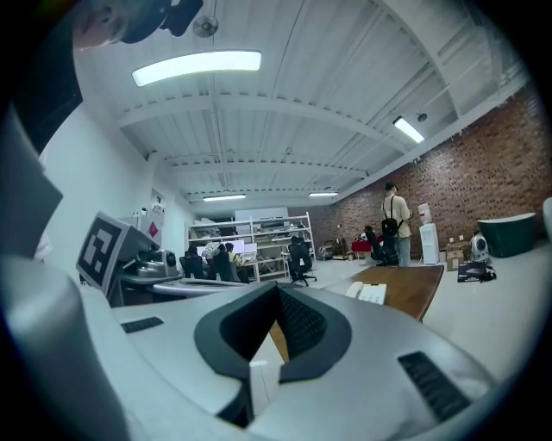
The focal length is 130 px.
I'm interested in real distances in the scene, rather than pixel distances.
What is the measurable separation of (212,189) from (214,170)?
1.29 m

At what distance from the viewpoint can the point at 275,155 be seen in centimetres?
258.8

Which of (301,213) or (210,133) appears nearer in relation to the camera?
(210,133)

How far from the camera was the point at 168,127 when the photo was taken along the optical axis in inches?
54.37

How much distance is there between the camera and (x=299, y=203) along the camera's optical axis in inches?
188.66

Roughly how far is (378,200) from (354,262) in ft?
6.86

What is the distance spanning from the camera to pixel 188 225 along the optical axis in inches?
132.67

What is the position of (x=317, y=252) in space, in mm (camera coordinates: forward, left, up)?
(5160, -1701, -1461)

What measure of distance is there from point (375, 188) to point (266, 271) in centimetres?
418.3

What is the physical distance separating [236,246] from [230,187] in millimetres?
1766

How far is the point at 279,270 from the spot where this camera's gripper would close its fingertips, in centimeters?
397.6

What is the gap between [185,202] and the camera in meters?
3.55

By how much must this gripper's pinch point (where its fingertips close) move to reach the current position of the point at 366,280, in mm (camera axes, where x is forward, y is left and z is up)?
(589, -583, -353)

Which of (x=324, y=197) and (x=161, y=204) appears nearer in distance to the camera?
(x=161, y=204)

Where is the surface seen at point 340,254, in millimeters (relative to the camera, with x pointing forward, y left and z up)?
(4646, -2455, -1430)

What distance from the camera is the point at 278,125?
5.988 ft

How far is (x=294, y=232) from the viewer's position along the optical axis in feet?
14.04

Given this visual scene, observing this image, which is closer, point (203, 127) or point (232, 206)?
point (203, 127)

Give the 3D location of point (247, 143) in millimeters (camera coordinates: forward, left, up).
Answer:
(2138, 521, 1346)

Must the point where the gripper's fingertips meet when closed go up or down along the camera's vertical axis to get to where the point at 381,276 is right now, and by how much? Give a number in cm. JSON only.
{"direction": "down", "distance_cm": 33.3}

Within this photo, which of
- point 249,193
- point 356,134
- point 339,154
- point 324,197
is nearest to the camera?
point 356,134

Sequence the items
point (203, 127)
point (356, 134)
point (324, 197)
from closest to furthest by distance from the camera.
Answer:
point (203, 127)
point (356, 134)
point (324, 197)

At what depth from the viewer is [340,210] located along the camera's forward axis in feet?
16.20

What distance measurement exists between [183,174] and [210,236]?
1960 mm

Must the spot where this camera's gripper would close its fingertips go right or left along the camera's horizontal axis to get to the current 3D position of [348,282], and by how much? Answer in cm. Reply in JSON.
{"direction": "right", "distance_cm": 49.0}

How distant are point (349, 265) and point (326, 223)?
86.10 inches

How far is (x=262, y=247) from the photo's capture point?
3.67 m
